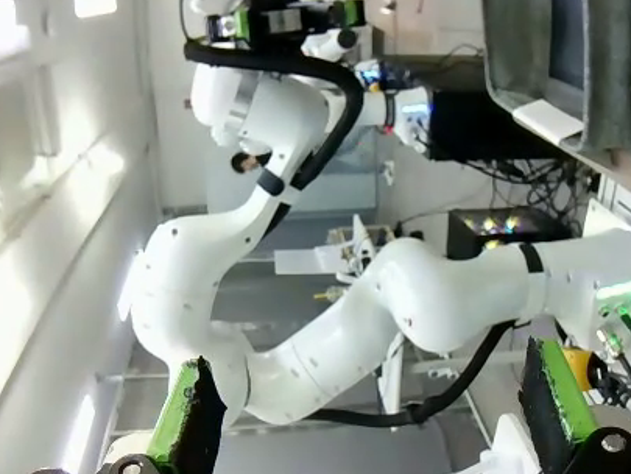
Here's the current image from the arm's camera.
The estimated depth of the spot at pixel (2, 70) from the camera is 232 centimetres.
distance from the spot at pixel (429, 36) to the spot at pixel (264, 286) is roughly 337 centimetres
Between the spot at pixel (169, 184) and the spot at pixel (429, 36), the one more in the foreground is the spot at pixel (429, 36).
